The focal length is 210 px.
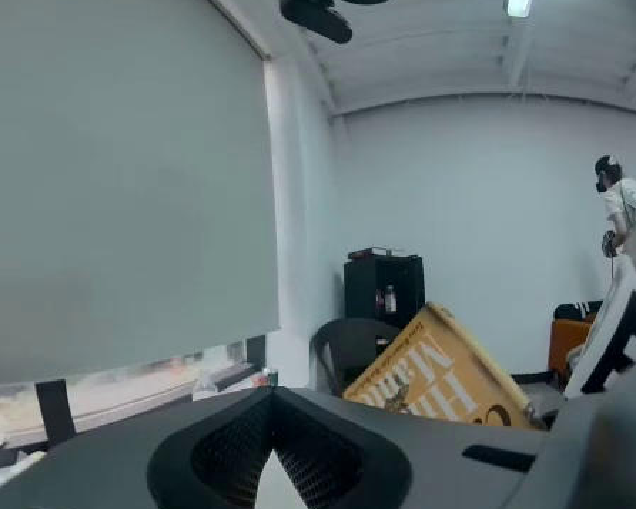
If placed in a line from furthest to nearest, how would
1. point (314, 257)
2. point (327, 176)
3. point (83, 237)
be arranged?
point (327, 176) > point (314, 257) > point (83, 237)

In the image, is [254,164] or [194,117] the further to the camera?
[254,164]

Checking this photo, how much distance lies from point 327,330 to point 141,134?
113.5cm

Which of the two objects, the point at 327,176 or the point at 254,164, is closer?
the point at 254,164

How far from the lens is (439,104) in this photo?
2.048 m

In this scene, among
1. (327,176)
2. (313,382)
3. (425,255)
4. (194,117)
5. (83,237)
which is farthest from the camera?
(425,255)

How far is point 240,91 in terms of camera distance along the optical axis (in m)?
1.015

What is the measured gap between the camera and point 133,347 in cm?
36.2

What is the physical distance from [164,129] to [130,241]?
417mm

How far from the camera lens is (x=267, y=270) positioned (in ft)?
3.377

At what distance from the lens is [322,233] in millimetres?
1392

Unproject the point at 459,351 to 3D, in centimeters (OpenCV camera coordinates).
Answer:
(12.8, 8.1, 16.8)

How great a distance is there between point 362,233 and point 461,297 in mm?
1068

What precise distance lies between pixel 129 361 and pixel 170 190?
1.709ft

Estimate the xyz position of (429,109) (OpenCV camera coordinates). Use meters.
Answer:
(1.254, -1.570, 2.078)

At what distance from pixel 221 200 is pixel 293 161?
1.786 ft

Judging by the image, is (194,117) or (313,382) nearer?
(194,117)

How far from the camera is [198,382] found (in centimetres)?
43.3

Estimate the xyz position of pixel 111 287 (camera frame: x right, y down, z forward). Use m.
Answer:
(-0.475, 0.067, 0.356)

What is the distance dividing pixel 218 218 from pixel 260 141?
64.9cm

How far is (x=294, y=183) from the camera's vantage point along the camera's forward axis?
116.2 cm

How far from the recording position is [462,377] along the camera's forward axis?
0.512 feet

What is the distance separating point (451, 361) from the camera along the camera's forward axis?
0.555 ft
